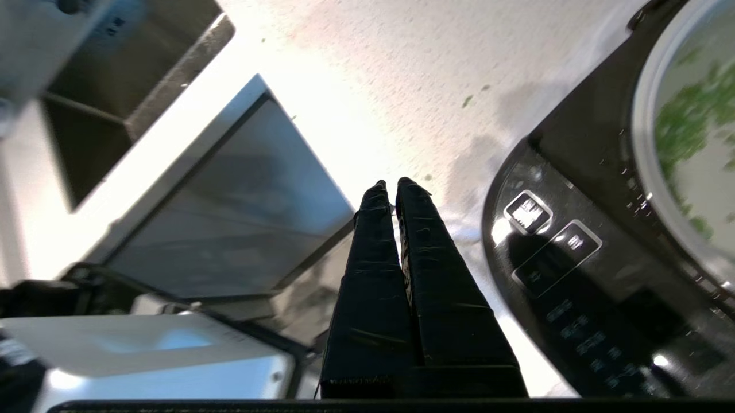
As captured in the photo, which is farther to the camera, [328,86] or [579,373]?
[328,86]

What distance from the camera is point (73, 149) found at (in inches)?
34.74

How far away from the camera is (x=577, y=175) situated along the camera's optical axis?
0.223m

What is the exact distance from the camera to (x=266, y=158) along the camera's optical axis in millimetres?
742

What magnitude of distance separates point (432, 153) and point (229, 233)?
1.955ft

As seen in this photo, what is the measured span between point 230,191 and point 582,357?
70.6cm

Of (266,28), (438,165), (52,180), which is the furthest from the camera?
(52,180)

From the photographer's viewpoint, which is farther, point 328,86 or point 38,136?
point 38,136

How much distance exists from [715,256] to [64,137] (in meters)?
1.168

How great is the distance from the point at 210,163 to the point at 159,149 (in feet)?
0.333

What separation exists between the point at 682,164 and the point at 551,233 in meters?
0.175

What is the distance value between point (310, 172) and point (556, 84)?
558 millimetres

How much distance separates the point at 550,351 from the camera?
198mm

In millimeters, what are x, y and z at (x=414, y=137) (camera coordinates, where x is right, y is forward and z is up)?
(57, 466, 90)

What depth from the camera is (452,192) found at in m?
0.430

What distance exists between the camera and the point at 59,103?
938 millimetres

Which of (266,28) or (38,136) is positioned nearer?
(266,28)

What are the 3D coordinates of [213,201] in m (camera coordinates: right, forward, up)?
(-0.321, 0.758, 0.016)

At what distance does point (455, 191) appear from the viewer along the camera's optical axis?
0.429m

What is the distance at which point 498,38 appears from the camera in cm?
44.4

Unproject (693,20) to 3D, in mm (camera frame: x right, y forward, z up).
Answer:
(193, 217, 112)

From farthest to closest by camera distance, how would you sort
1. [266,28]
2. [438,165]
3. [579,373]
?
[266,28], [438,165], [579,373]

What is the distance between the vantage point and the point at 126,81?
3.083ft
